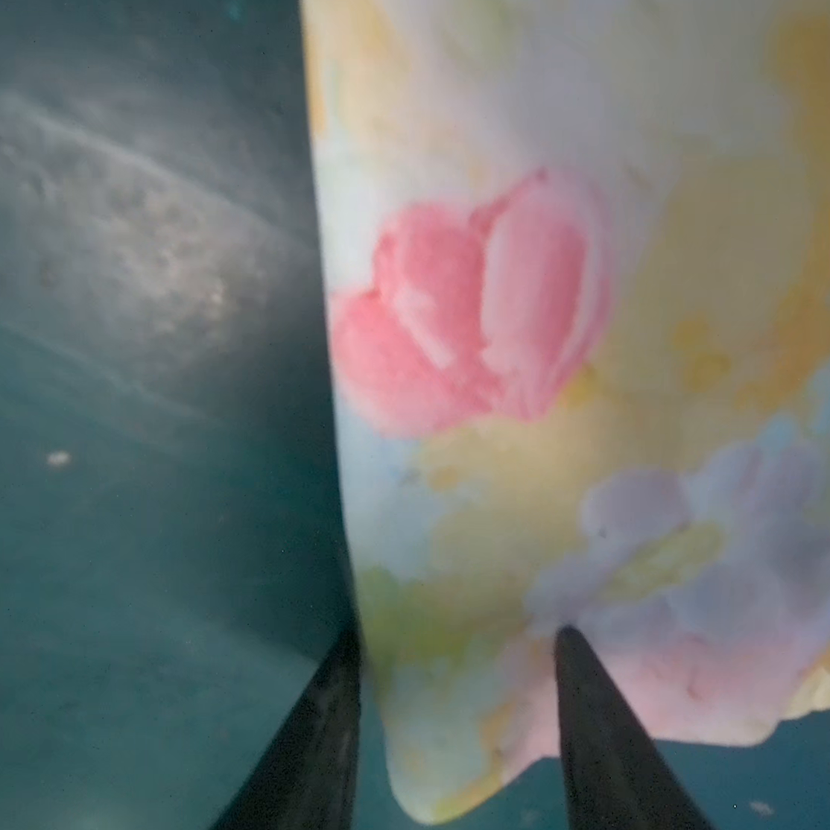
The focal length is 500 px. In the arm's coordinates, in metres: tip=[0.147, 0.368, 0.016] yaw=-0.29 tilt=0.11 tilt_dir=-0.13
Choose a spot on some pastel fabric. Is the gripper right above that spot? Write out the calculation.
Pastel fabric: at (601, 381)
Spot straight below the gripper: (442, 664)
Error right in the picture: about 0.023 m
Error up in the picture: about 0.056 m
Picture right, in the arm's axes = (cos(yaw), sin(yaw)) = (cos(-0.29), sin(-0.29)) = (0.958, -0.286)
Picture up, in the arm's axes = (-sin(yaw), cos(yaw)) = (0.286, 0.958)
Move = error right * picture right + error up * picture up = 0.023 * (0.958, -0.286) + 0.056 * (0.286, 0.958) = (0.038, 0.047) m
New position = tip + move = (0.147, 0.368) + (0.038, 0.047) = (0.185, 0.415) m
Length of the move = sqrt(0.038^2 + 0.047^2) = 0.060 m
Lined up (within 0.02 m)? 0.060 >= 0.02, so no
